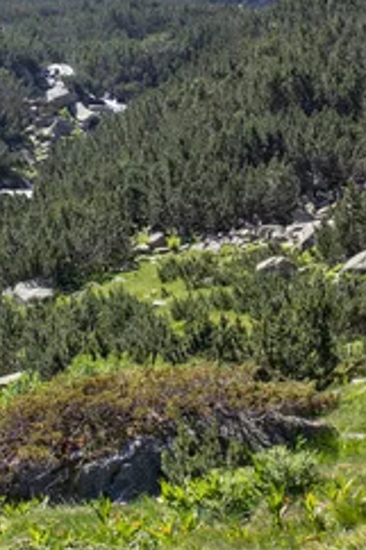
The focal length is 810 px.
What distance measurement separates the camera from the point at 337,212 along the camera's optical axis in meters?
33.3

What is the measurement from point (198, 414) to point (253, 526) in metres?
3.20

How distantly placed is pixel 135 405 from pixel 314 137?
121 feet

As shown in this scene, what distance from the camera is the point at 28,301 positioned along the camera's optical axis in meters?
34.5

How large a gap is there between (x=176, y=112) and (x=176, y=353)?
46537mm

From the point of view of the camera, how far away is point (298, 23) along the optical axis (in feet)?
216

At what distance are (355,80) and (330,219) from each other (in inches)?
693

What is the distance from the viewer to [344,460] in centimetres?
1018

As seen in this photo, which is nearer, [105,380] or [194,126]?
[105,380]

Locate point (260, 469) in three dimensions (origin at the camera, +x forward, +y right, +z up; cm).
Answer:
(932, 89, -224)

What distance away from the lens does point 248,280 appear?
27155mm

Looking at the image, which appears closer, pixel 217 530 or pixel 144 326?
pixel 217 530

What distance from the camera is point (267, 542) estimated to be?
7.59 meters

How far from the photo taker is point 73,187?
5344 centimetres

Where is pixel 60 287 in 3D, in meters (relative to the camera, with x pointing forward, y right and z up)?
(37.77, -5.74, -0.60)

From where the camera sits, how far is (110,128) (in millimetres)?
68942

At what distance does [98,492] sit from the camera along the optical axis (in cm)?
1053

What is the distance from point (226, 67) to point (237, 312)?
48.2 meters

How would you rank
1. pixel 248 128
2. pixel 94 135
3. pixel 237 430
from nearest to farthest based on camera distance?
pixel 237 430, pixel 248 128, pixel 94 135

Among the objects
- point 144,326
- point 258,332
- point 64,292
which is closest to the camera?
point 258,332

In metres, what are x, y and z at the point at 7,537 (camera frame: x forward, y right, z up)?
(8.25, -1.81, -2.71)

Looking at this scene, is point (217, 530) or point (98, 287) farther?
point (98, 287)

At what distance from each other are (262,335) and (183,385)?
5.80 m
